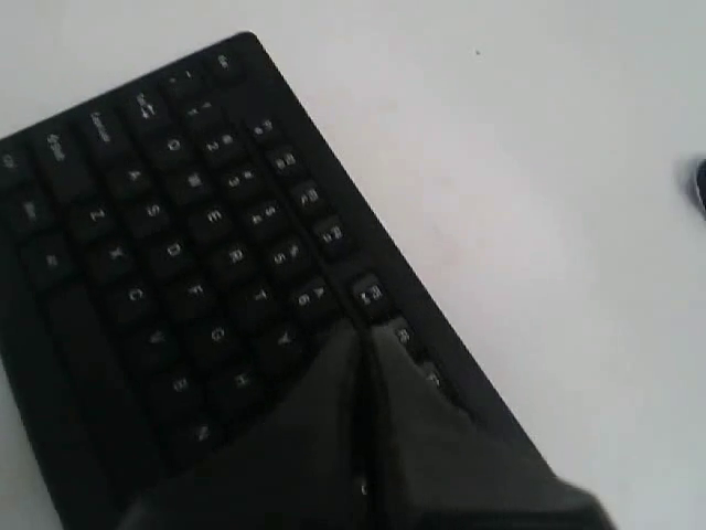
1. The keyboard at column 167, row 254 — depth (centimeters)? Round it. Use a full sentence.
The camera is separated from the keyboard at column 167, row 254 by 20 cm.
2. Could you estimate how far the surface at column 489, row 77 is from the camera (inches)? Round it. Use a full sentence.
From the lens, the surface at column 489, row 77 is about 11 in away.
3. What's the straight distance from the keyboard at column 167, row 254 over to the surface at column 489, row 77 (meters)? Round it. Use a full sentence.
The straight-line distance between the keyboard at column 167, row 254 and the surface at column 489, row 77 is 0.17 m.
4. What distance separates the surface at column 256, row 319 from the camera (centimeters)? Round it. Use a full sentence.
The surface at column 256, row 319 lies at roughly 20 cm from the camera.
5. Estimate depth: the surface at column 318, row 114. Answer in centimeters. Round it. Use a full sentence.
The depth of the surface at column 318, row 114 is 26 cm.
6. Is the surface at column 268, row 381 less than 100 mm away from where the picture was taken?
no
